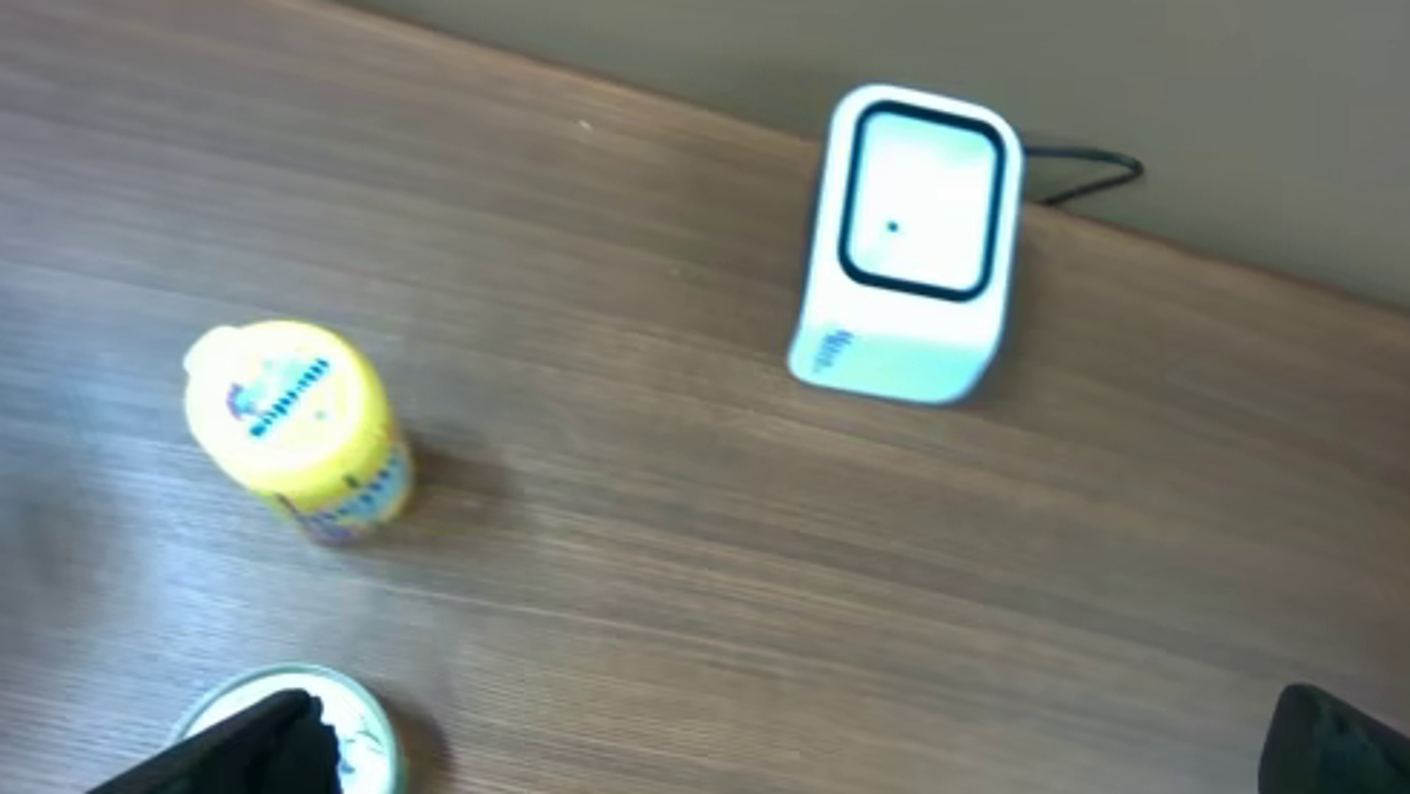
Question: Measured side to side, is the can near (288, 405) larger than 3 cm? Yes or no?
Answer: yes

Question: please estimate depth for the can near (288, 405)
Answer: I'd estimate 29.8 cm.

